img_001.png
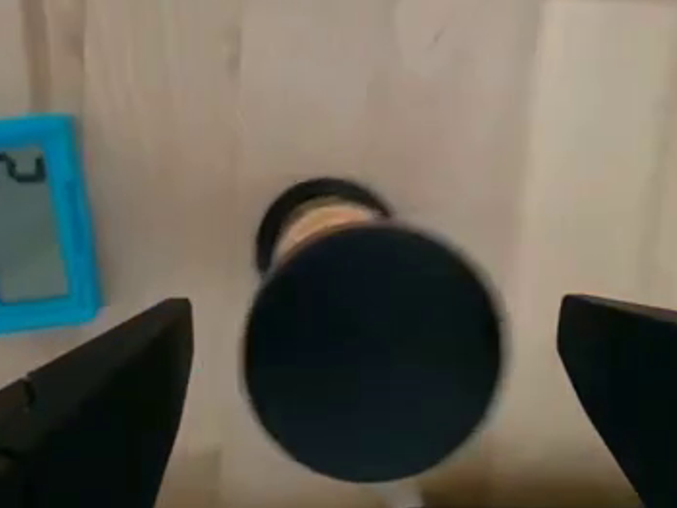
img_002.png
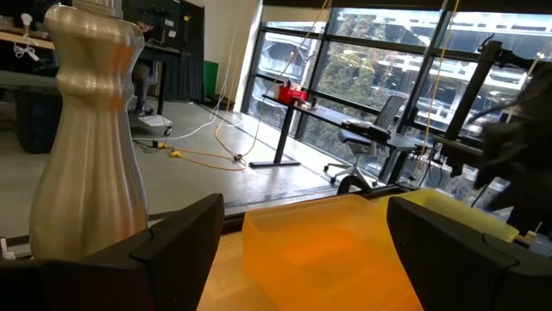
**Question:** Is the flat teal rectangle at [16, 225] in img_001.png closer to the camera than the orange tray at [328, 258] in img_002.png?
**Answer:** Yes

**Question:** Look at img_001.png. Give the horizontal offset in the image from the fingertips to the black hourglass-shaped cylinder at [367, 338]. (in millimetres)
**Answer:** Left 4 mm

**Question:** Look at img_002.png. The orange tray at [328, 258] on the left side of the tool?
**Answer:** No

